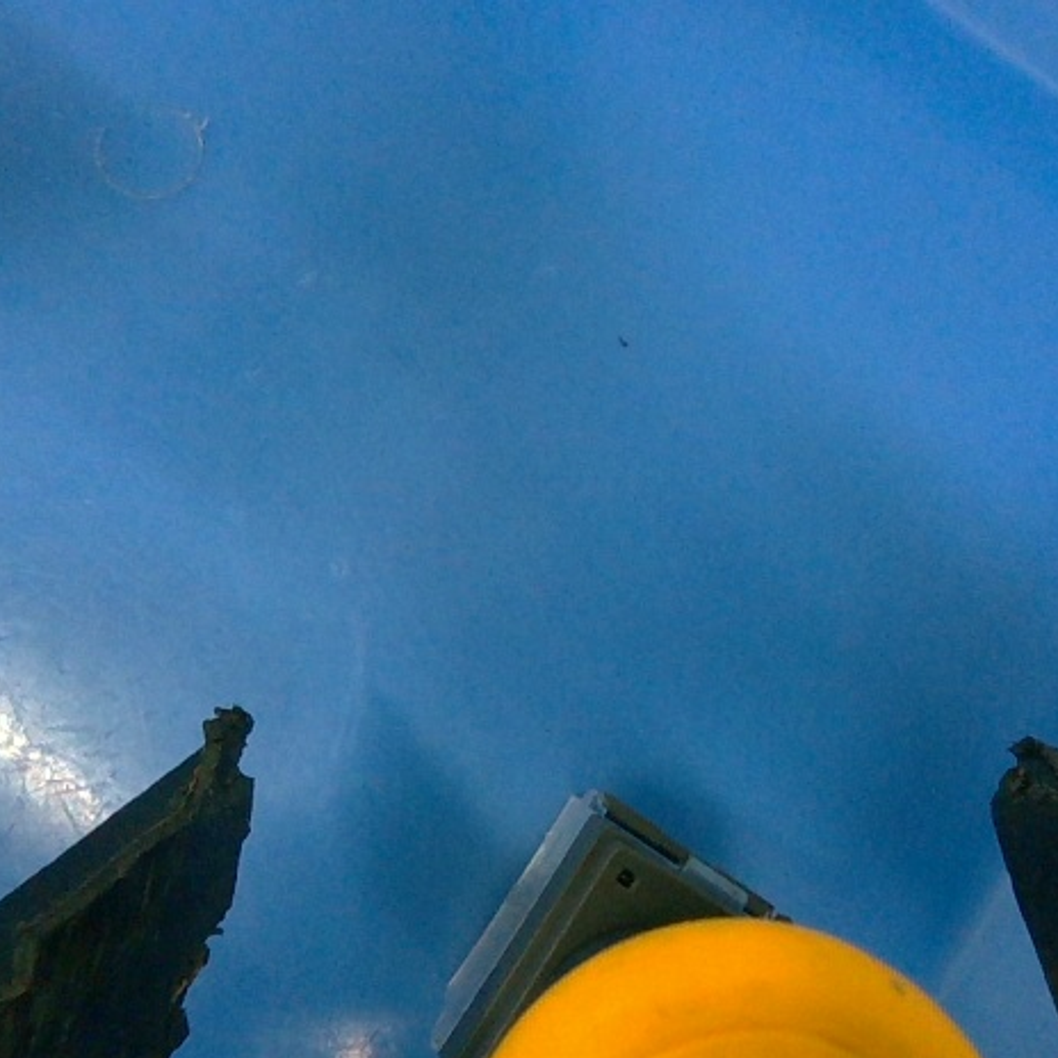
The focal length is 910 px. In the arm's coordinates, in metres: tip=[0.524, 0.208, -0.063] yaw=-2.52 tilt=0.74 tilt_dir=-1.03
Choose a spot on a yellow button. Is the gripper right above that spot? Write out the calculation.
Yellow button: at (735, 1008)
Spot straight below the gripper: (589, 769)
Error right in the picture ≈ 0.003 m
Error up in the picture ≈ -0.017 m
Picture right, in the arm's axes = (cos(yaw), sin(yaw)) = (cos(-2.52), sin(-2.52)) = (-0.813, -0.582)
Picture up, in the arm's axes = (-sin(yaw), cos(yaw)) = (0.582, -0.813)
Move = error right × picture right + error up × picture up = 0.003 × (-0.813, -0.582) + (-0.017) × (0.582, -0.813) = (-0.012, 0.012) m
New position = tip + move = (0.524, 0.208) + (-0.012, 0.012) = (0.512, 0.220) m
Distance to move = √((-0.012)² + 0.012²) = 0.017 m
Lined up (within 0.02 m)? 0.017 < 0.02, so yes
